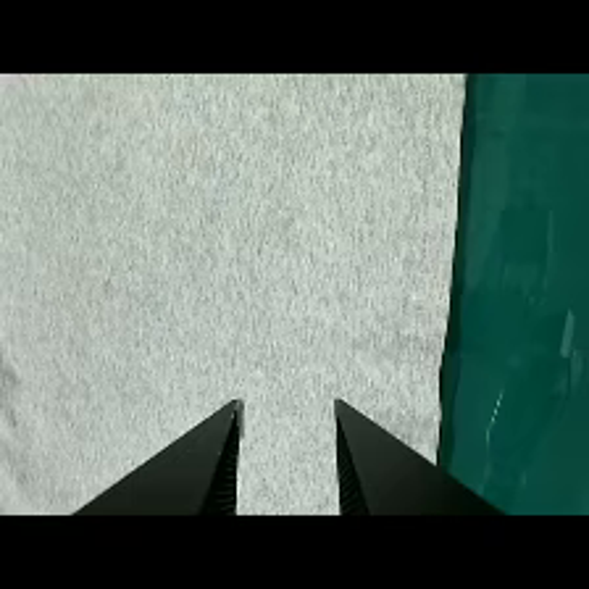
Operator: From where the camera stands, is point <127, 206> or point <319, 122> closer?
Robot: point <319, 122>
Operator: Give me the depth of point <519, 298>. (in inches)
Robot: approximately 10.7 inches
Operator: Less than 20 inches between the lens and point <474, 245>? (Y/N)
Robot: Y
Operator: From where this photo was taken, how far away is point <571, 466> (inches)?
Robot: approximately 10.9 inches
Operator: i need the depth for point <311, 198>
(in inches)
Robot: approximately 11.7 inches
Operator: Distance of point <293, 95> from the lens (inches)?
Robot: approximately 11.5 inches
